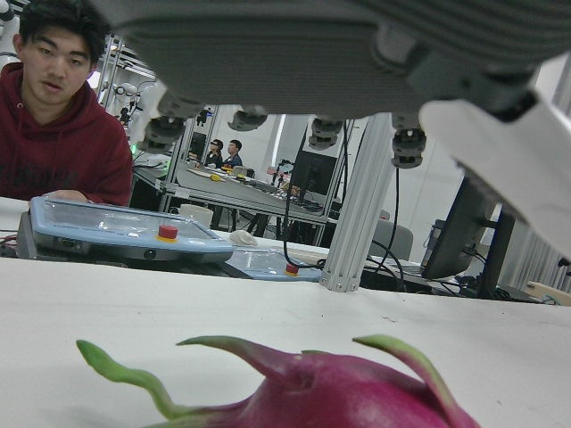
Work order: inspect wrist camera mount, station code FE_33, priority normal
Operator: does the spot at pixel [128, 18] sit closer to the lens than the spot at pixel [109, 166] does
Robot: yes
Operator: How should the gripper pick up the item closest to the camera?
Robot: Grip it gently around its round body, not by the leafy tips, so the skin doesn't bruise or tear.
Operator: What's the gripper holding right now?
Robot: Nothing that I can see
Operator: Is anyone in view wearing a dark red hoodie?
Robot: Yes, the young man on the left is wearing one.
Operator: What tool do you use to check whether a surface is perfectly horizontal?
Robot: A spirit level
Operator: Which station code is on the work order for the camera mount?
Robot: FE_33
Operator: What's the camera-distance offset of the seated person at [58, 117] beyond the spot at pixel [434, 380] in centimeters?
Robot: 100.3 cm
